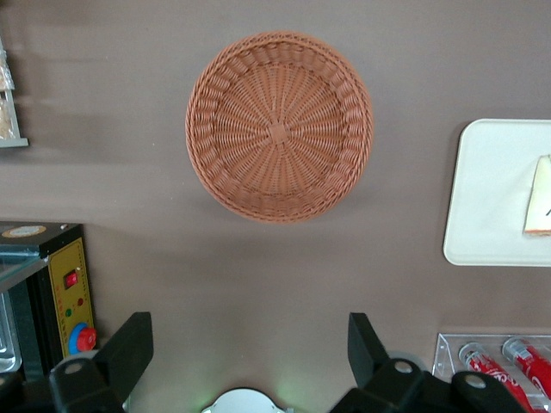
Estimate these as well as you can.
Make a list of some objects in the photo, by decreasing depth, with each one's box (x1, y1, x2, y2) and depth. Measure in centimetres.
- clear plastic container: [432, 333, 551, 411]; 68.6 cm
- red soda can: [459, 342, 536, 413]; 65.0 cm
- red soda can: [502, 336, 551, 398]; 64.4 cm
- white rectangular tray: [443, 119, 551, 267]; 58.3 cm
- round wicker basket: [186, 32, 373, 223]; 56.2 cm
- gray rack: [0, 37, 28, 148]; 56.0 cm
- black yellow machine: [0, 222, 96, 381]; 52.7 cm

